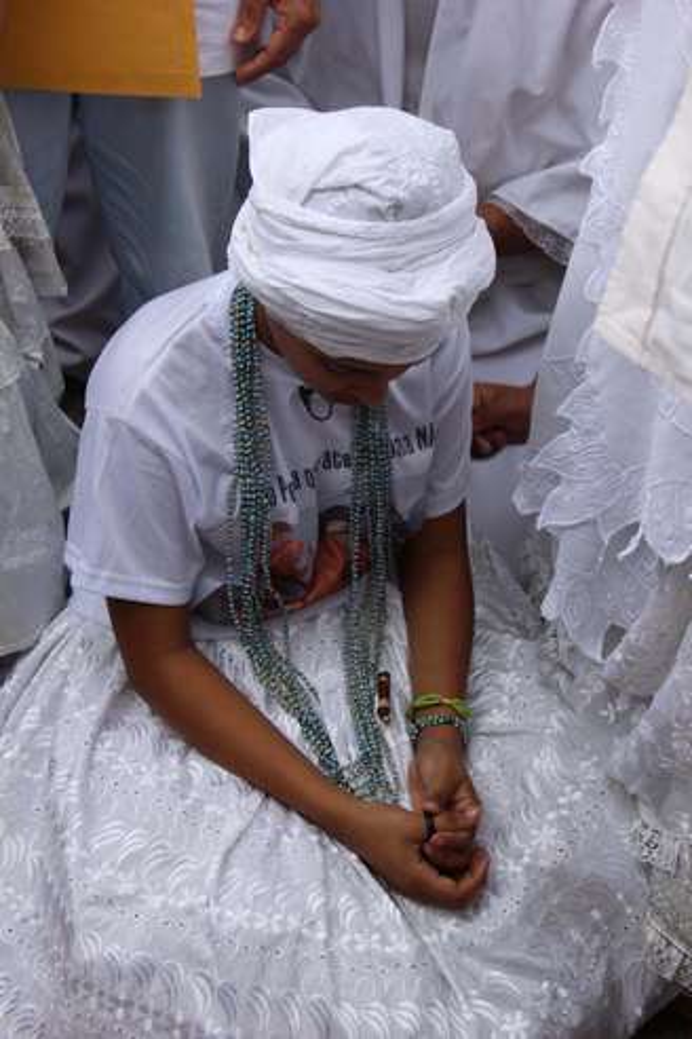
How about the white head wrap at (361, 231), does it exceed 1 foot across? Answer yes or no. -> No
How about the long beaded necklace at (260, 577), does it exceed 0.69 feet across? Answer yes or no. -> No
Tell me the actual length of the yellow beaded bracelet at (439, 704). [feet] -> 0.2
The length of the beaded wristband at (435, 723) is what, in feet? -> 0.2
